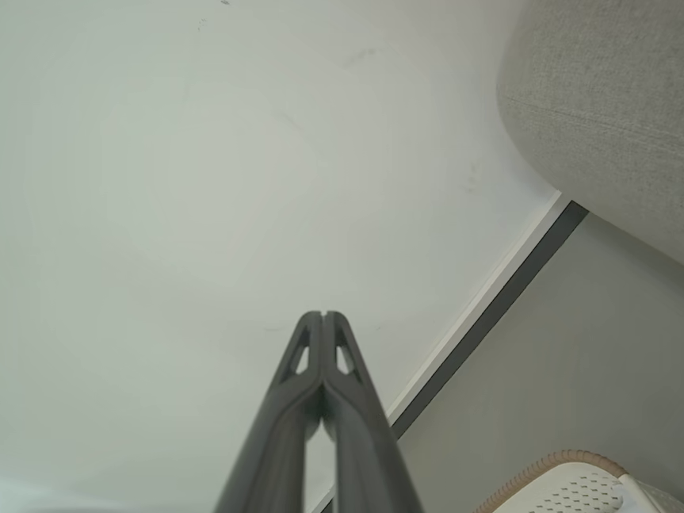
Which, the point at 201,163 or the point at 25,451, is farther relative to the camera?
the point at 25,451

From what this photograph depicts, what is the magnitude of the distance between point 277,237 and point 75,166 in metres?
0.280

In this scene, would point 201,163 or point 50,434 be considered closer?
point 201,163

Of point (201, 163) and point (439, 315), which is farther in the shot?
point (439, 315)

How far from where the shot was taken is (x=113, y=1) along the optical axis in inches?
17.34

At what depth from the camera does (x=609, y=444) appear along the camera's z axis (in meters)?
0.460

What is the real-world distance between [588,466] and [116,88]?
26.02 inches

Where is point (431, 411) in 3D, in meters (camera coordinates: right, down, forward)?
(0.183, 0.318, 0.772)

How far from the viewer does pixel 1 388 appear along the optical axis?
644 millimetres

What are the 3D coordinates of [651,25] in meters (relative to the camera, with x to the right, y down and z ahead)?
(0.172, -0.128, 0.225)

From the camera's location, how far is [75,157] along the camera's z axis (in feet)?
1.650

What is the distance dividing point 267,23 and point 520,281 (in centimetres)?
54.2

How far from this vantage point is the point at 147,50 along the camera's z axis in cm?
46.5

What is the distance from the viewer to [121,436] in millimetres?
729

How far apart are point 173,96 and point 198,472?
2.479 feet

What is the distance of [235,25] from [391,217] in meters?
0.314

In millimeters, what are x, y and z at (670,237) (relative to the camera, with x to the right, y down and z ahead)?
(217, -13, 259)

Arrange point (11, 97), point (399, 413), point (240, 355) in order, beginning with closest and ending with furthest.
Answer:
1. point (11, 97)
2. point (240, 355)
3. point (399, 413)

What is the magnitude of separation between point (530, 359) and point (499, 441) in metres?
0.141

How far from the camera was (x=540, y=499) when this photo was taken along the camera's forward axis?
15.67 inches

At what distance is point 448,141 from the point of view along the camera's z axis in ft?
1.830

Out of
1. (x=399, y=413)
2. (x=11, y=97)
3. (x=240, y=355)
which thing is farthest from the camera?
(x=399, y=413)

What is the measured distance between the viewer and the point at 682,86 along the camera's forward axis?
0.206 metres
